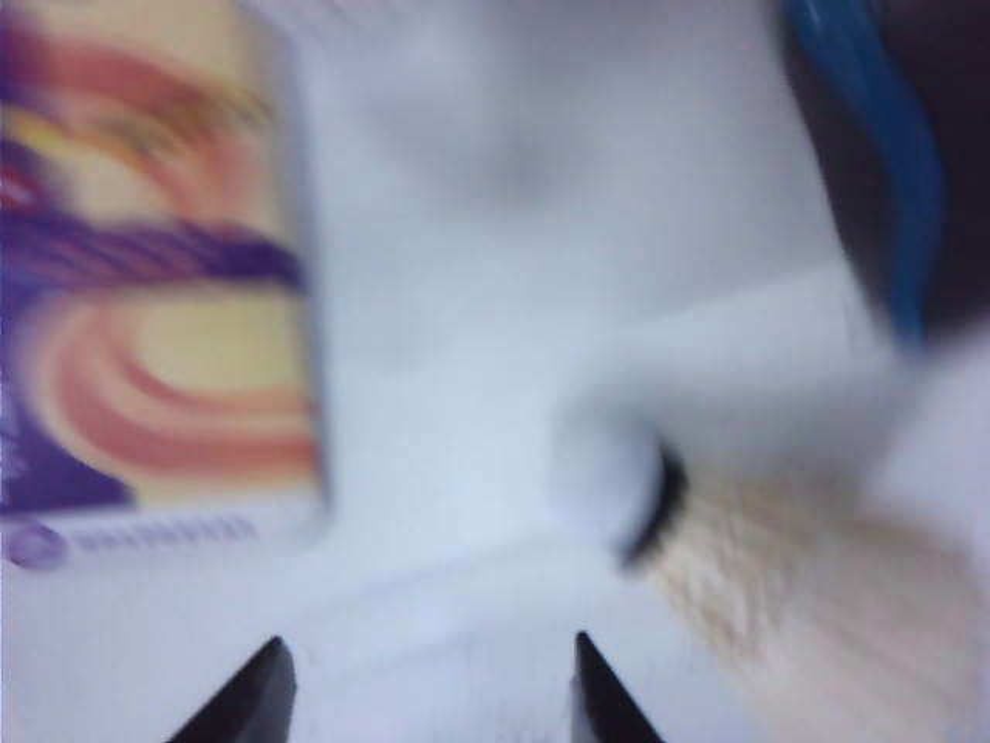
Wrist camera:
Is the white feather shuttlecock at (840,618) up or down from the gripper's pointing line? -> down
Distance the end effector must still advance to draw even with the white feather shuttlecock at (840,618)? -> 3.0 inches
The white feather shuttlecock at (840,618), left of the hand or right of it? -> right
